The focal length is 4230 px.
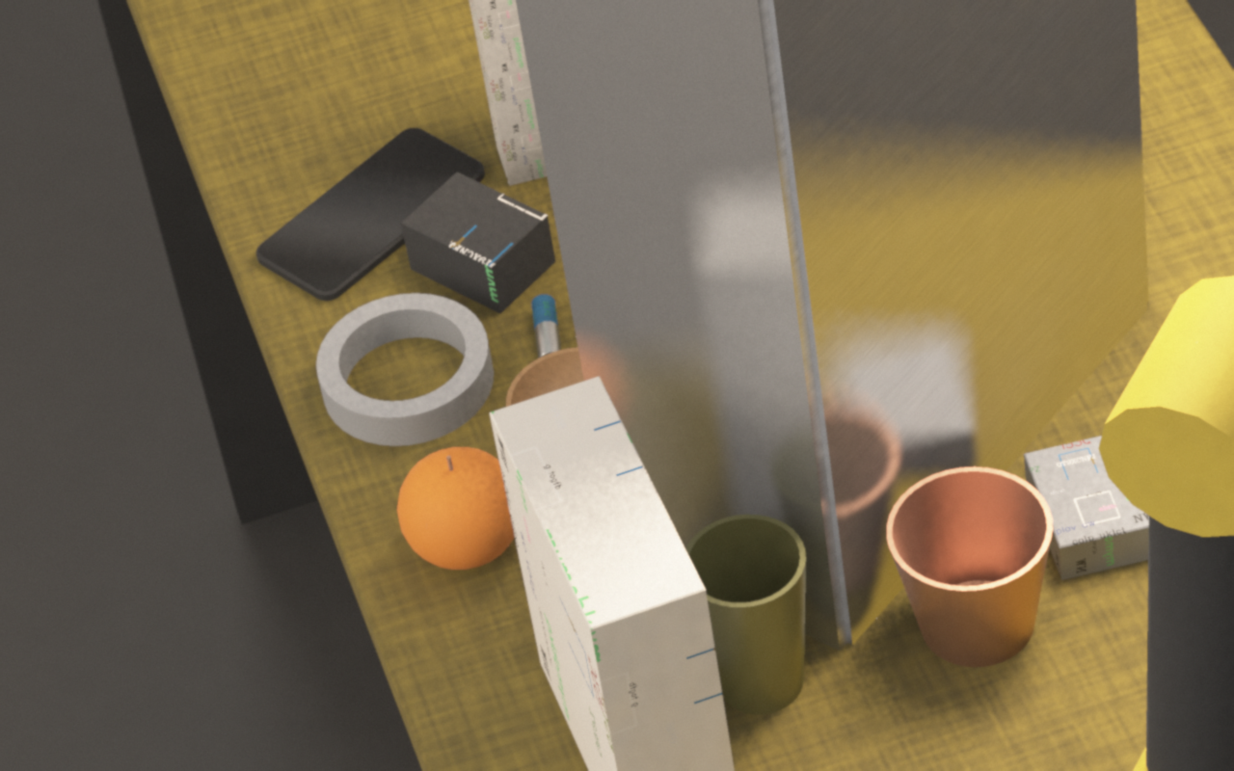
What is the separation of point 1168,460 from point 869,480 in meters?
0.50

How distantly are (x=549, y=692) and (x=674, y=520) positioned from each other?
11.8cm

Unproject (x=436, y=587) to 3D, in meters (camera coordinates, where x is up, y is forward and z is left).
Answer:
(-0.115, 2.397, 0.103)

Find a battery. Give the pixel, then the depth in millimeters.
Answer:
(546, 325), 2513 millimeters

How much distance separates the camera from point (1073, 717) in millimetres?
2276

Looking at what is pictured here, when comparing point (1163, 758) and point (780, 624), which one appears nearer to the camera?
point (1163, 758)

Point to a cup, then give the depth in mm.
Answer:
(754, 608), 2226 mm

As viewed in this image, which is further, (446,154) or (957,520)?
(446,154)

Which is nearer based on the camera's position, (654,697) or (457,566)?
(654,697)

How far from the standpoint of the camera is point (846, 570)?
90.11 inches

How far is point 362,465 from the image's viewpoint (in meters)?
2.47

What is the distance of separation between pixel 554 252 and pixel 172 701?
0.84 meters

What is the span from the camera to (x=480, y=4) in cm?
251.7

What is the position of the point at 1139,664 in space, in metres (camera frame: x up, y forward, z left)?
(-0.152, 2.296, -0.284)

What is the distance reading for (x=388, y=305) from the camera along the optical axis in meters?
2.53

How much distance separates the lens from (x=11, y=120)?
12.431 feet

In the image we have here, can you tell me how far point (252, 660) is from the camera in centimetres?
330.6

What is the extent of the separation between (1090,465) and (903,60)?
341 mm

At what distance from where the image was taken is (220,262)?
3.21m
